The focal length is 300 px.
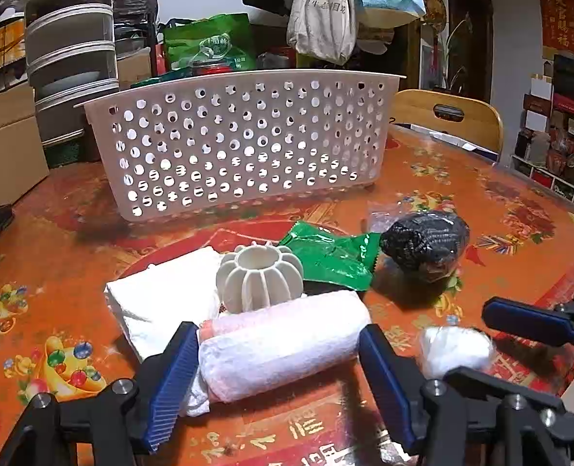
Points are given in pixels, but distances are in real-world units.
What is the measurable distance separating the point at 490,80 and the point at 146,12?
323.2 centimetres

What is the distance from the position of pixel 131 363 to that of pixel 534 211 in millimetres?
427

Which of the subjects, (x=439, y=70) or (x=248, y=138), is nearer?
(x=248, y=138)

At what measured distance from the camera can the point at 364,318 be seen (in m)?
0.122

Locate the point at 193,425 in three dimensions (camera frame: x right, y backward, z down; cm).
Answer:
(-4.0, -10.4, 8.2)

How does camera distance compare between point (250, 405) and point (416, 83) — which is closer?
point (250, 405)

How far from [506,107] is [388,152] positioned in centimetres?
303.8

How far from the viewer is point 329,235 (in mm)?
207

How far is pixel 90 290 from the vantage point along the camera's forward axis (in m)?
0.178

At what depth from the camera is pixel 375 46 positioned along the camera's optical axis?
0.951 m

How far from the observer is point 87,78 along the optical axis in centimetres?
51.9

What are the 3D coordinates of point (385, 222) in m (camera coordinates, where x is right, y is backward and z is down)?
(0.074, -0.218, -0.009)

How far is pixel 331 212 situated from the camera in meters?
0.269

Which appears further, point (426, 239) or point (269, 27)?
point (269, 27)

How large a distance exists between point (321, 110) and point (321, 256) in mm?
133

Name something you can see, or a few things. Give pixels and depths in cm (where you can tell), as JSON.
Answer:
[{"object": "tabletop", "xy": [45, 245], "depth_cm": 23.3}, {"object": "rolled pink-and-white towel", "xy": [283, 342], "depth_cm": 10.9}, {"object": "ribbed white ring", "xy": [258, 276]}, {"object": "folded white cloth", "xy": [161, 298], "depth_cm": 12.8}, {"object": "white perforated basket", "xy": [249, 148], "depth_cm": 24.2}, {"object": "green packet", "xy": [331, 259], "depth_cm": 17.5}]

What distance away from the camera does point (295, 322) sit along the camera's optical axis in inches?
4.57

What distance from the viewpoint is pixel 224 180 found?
0.816 feet
